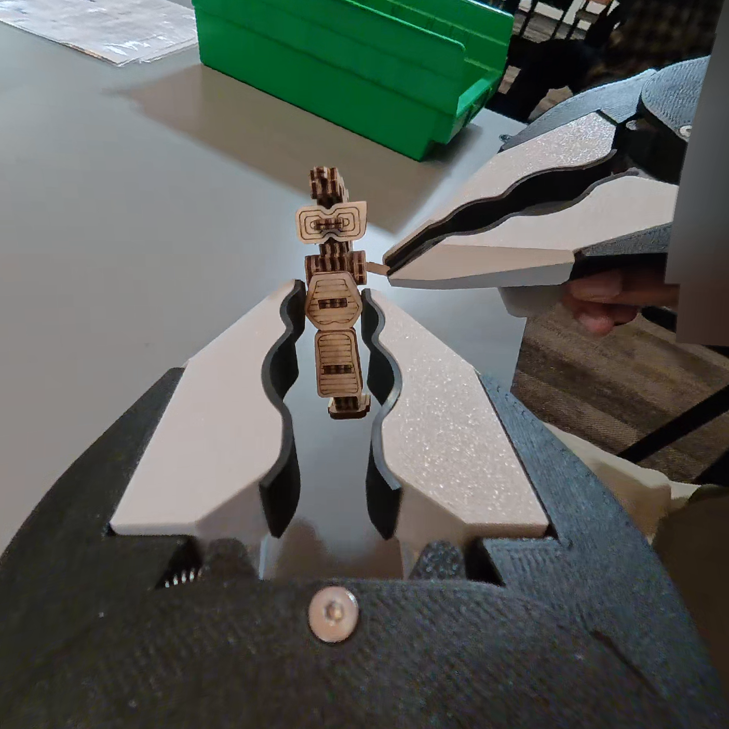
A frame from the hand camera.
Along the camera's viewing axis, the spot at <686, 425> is 73 centimetres out.
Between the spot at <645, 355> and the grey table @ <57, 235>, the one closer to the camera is the grey table @ <57, 235>.
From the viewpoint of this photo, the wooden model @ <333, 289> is 13 centimetres away.
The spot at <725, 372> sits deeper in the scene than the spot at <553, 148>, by 143 centimetres.
